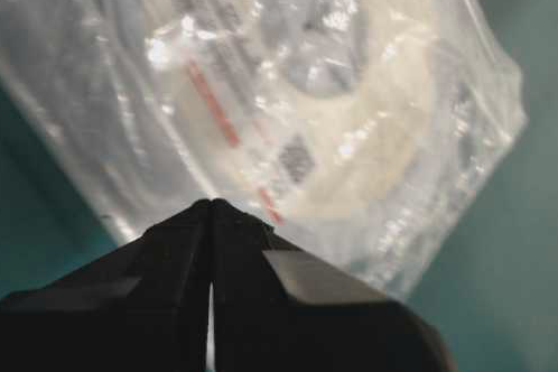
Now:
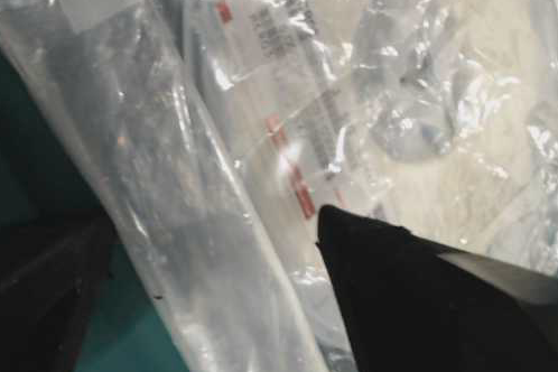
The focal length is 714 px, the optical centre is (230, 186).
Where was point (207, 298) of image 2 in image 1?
[149, 214]
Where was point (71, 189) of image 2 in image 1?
[21, 129]
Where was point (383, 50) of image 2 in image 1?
[284, 3]
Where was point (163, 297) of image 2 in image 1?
[109, 216]
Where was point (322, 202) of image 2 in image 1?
[243, 133]
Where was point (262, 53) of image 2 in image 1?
[175, 9]
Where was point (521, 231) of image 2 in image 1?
[435, 154]
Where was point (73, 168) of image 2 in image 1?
[21, 111]
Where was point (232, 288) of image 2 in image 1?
[170, 207]
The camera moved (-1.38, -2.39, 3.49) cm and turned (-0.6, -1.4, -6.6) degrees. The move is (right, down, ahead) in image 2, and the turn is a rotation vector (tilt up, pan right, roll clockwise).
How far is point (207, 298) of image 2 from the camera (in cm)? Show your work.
In image 1: (149, 214)
Lens distortion: small
With the camera's turn undone = (149, 214) rotated by (0.6, 1.4, 6.6) degrees = (164, 198)
Shift in y = 198 − 298 = -100 px
Pixels from centre = 198 − 186 = 12 px
Depth = (focal length × move down − pixels from centre × move ahead) ÷ shift = (714 × (-2.39) − 12 × 3.49) ÷ (-100) = (-1706.46 − 41.88) ÷ (-100) = -1748.34 ÷ (-100) = 17.5 cm
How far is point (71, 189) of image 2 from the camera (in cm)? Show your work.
In image 1: (21, 129)
Lens distortion: small
With the camera's turn undone = (21, 129) rotated by (0.6, 1.4, 6.6) degrees = (48, 99)
Shift in y = 99 − 189 = -90 px
Pixels from centre = 99 − 186 = -87 px
Depth = (focal length × move down − pixels from centre × move ahead) ÷ shift = (714 × (-2.39) − (-87) × 3.49) ÷ (-90) = (-1706.46 − (-303.63)) ÷ (-90) = -1402.83 ÷ (-90) = 15.6 cm
